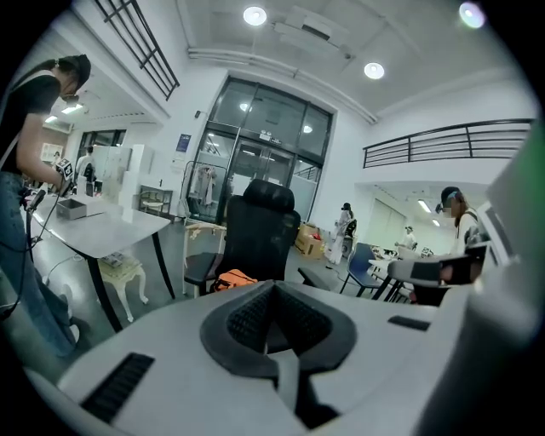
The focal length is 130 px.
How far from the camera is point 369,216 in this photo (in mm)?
3877

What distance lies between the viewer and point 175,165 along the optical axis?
2.579 m

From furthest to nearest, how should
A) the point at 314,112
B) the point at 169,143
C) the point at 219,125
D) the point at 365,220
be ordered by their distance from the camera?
1. the point at 365,220
2. the point at 314,112
3. the point at 219,125
4. the point at 169,143

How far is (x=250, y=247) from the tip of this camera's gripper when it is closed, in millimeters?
737

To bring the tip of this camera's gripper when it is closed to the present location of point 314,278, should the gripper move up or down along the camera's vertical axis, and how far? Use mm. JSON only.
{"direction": "down", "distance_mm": 270}

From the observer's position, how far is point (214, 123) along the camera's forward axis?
278.9 centimetres

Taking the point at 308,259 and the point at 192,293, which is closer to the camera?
the point at 192,293

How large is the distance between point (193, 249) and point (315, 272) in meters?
2.164

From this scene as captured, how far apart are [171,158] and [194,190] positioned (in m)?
1.083

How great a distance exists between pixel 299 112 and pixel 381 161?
2.834m

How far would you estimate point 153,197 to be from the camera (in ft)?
7.972

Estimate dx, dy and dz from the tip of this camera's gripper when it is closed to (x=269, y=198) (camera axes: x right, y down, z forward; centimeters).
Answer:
(-1.8, -17.7, 73.0)

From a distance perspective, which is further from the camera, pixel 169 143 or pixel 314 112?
pixel 314 112

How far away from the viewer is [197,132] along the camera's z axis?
2.547 m

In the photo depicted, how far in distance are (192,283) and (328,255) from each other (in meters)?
3.361

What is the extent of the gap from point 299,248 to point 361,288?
1.967m

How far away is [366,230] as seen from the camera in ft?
12.959

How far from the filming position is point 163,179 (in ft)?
8.394

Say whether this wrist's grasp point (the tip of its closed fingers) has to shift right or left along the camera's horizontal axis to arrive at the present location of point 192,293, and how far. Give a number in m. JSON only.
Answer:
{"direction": "left", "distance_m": 0.775}

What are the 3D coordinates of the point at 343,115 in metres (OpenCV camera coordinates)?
(2.298, -3.246, 3.118)

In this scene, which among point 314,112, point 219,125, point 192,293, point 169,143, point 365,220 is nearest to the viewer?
point 192,293

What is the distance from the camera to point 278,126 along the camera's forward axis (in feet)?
10.610

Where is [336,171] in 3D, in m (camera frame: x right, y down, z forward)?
(1.890, -1.326, 3.353)

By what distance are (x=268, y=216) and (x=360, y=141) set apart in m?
4.571

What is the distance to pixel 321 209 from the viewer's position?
3425 mm

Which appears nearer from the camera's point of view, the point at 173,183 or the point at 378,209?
the point at 173,183

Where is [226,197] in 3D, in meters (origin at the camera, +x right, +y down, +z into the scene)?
(-1.172, -0.534, 3.233)
